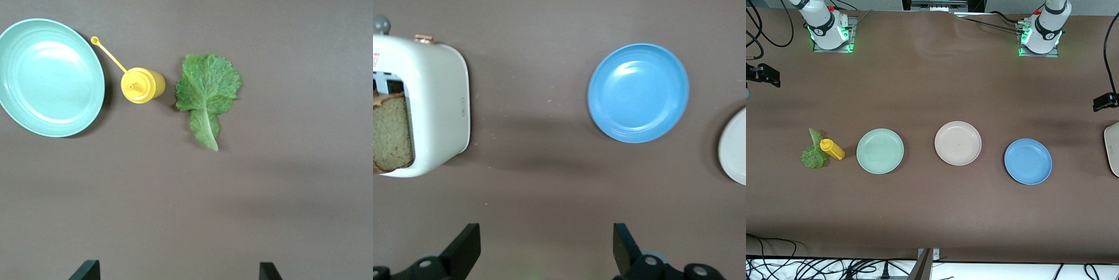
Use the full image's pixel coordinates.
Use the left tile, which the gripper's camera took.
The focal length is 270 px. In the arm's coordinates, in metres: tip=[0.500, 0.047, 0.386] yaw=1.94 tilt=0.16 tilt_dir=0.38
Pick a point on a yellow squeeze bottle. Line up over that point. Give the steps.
Yellow squeeze bottle: at (143, 84)
Where the gripper would land: (192, 146)
Error right in the image ≈ -0.060 m
Error up in the image ≈ 0.114 m
Image right, in the arm's axes = (cos(yaw), sin(yaw)) = (cos(1.94), sin(1.94)) = (-0.361, 0.933)
Image up, in the arm's axes = (-sin(yaw), cos(yaw)) = (-0.933, -0.361)
Move = error right × image right + error up × image up = -0.060 × (-0.361, 0.933) + 0.114 × (-0.933, -0.361) = (-0.085, -0.097) m
Target = tip + move = (0.500, 0.047) + (-0.085, -0.097) = (0.415, -0.050) m
Length of the move = √((-0.085)² + (-0.097)²) = 0.129 m
Lined up before the move (within 0.02 m)? 0.129 ≥ 0.02, so no
